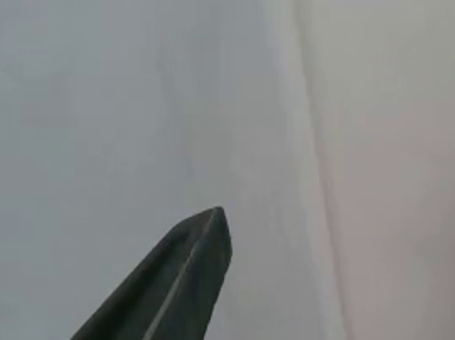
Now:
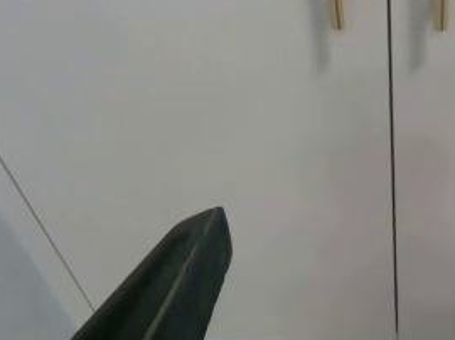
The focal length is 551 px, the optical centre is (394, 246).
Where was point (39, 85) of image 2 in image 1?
[389, 169]
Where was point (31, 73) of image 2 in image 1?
[387, 160]
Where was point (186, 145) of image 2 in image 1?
out of view
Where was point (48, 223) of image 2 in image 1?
[349, 275]
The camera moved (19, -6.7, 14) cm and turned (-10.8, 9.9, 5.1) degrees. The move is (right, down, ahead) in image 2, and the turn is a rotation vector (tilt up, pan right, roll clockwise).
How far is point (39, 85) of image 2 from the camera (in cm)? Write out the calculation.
Match in image 1: (389, 169)
Lens distortion: small
Without the rotation = (389, 169) rotated by (10.8, -9.9, -5.1) degrees = (278, 62)
Disparity in x = 278 − 39 = 239 px
Pixels from centre = 278 − 394 = -116 px
Depth = (focal length × move right − pixels from centre × move ahead) / disparity = (551 × 19 − (-116) × 14) / 239 = (10469 − (-1624)) / 239 = 12093 / 239 = 50.6 cm
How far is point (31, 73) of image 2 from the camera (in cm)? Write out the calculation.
Match in image 1: (387, 160)
Lens distortion: small
Without the rotation = (387, 160) rotated by (10.8, -9.9, -5.1) degrees = (275, 52)
Disparity in x = 275 − 31 = 244 px
Pixels from centre = 275 − 394 = -119 px
Depth = (focal length × move right − pixels from centre × move ahead) / disparity = (551 × 19 − (-119) × 14) / 244 = (10469 − (-1666)) / 244 = 12135 / 244 = 49.7 cm
